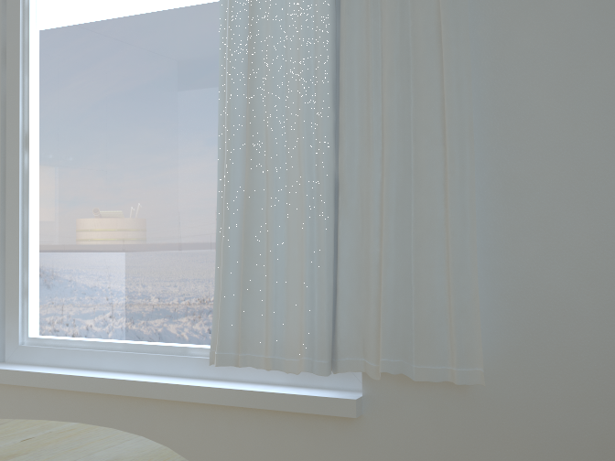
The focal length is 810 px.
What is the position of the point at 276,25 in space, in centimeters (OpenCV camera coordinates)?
(-9, -57, 223)

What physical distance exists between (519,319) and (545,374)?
0.14 metres

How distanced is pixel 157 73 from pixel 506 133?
1.16 metres

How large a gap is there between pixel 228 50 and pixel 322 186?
0.51 meters

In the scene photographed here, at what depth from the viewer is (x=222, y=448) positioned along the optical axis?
2.39 m

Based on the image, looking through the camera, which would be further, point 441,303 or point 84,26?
point 84,26

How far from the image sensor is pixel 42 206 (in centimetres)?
280

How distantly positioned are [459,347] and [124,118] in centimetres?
134

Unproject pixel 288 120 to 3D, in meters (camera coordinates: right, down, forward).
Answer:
(-0.05, -0.30, 2.20)

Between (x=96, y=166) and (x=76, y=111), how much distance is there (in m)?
0.22

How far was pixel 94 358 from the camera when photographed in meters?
2.66

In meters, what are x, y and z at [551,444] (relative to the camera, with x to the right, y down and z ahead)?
(0.59, 0.52, 2.03)

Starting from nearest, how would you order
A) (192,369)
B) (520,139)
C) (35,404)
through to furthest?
(520,139), (192,369), (35,404)

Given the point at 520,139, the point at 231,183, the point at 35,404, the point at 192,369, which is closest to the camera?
the point at 520,139

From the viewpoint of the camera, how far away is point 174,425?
2.46 metres

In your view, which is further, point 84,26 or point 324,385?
point 84,26

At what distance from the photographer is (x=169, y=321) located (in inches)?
102

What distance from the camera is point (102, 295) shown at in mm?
2690

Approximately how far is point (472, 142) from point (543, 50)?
0.94 feet

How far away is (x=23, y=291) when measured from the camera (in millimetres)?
2810

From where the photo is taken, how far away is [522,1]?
205cm

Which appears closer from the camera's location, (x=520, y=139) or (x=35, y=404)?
(x=520, y=139)

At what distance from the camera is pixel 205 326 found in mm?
2526
